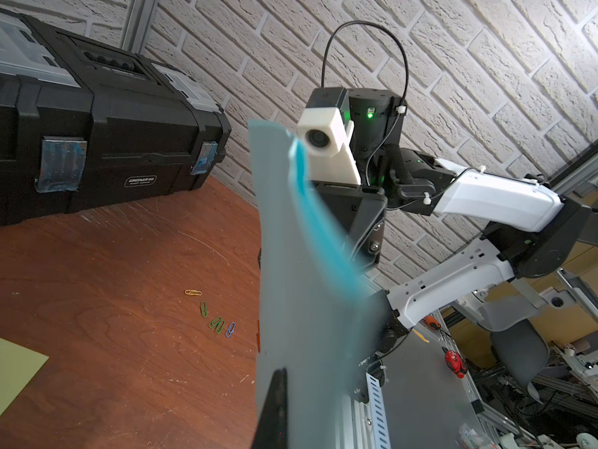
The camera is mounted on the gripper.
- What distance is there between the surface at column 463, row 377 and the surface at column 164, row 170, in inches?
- 38.0 inches
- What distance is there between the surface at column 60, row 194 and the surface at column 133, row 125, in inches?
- 5.1 inches
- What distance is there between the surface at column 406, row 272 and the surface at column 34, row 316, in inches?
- 32.8 inches
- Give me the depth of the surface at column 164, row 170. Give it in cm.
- 46.2 centimeters
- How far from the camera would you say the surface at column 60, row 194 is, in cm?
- 34.0 centimeters
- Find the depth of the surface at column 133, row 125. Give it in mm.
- 357 millimeters
